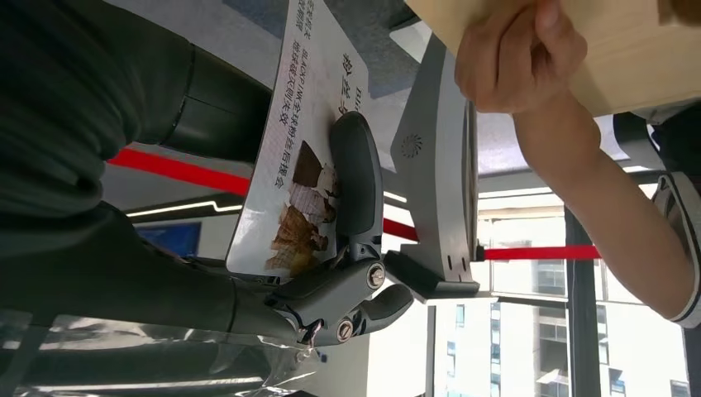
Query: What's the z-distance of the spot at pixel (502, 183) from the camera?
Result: 3.5 m
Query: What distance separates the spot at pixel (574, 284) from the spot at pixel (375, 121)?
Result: 2.2 m
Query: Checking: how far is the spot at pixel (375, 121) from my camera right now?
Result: 2.5 m
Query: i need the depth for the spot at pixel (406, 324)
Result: 3.5 m
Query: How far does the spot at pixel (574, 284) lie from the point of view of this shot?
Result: 3.0 m
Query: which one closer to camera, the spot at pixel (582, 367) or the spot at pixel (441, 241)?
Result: The spot at pixel (441, 241)
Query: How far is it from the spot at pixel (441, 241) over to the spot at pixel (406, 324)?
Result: 2.6 m
